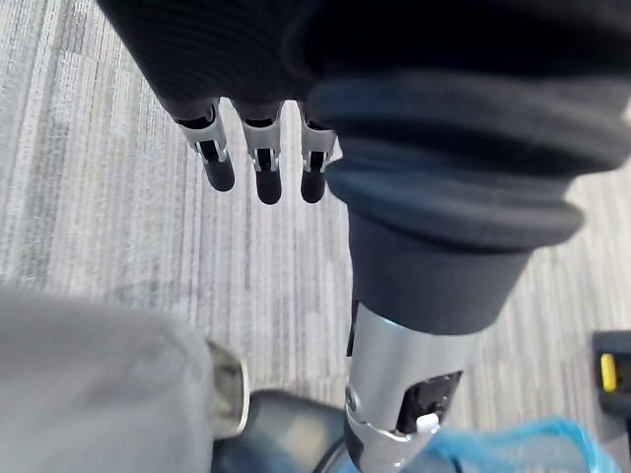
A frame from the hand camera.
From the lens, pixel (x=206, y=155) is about 149mm away.
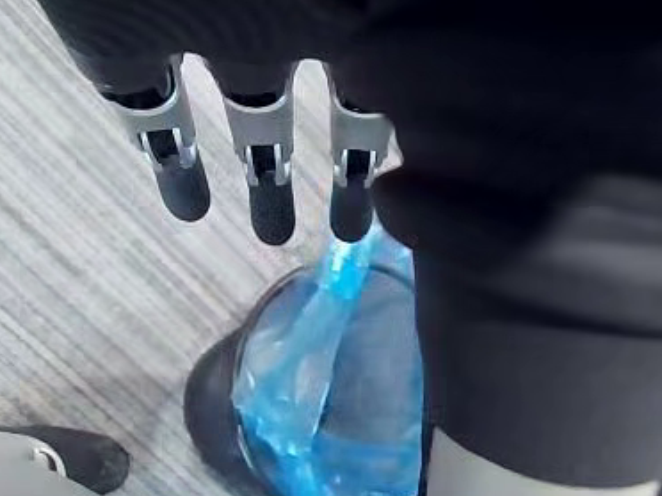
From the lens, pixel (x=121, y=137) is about 629mm away.
